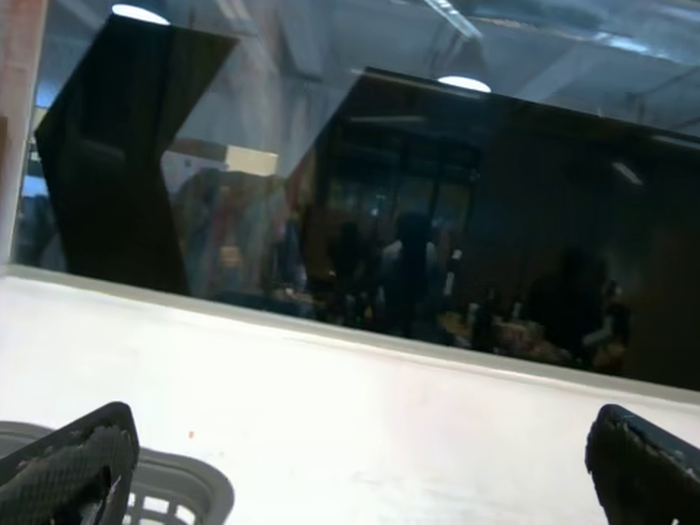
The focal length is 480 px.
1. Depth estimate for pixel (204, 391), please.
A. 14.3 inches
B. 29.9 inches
B
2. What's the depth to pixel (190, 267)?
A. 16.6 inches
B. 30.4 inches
B
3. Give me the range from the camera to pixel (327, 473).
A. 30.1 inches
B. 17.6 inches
A
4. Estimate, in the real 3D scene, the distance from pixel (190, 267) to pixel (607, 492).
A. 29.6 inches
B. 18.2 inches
A
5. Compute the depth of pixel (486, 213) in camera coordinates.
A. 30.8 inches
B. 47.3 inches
A
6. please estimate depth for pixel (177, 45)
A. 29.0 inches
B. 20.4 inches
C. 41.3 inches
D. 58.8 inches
A
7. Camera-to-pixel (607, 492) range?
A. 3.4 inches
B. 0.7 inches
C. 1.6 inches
A
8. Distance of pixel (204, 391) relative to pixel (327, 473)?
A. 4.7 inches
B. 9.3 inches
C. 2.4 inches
B
